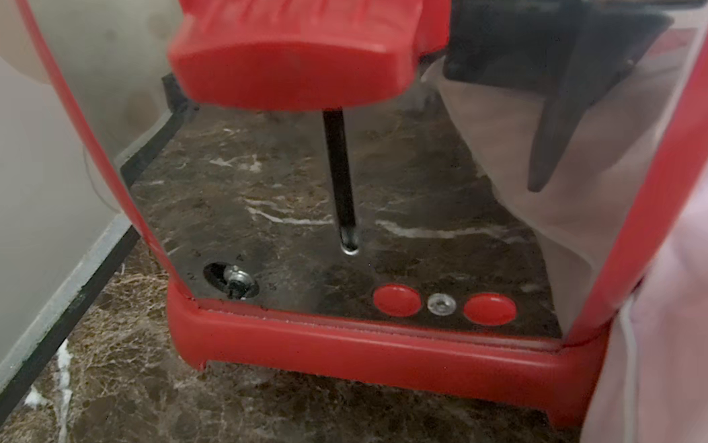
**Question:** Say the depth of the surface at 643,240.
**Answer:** 10.4 centimeters.

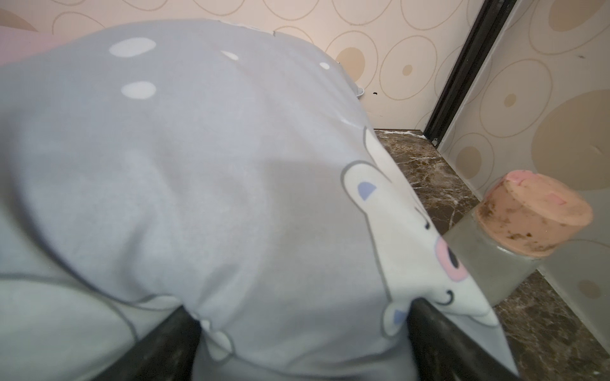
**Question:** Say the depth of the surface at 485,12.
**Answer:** 35.0 centimeters.

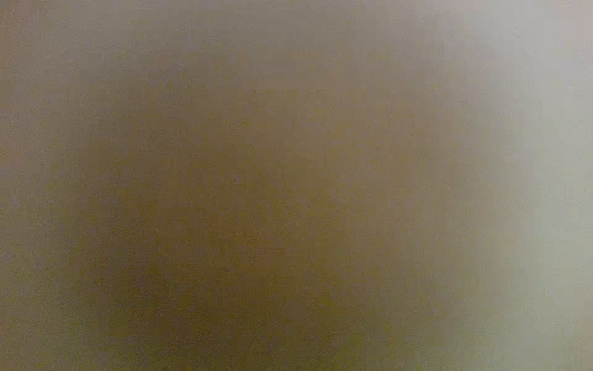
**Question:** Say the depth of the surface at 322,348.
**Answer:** 5.2 centimeters.

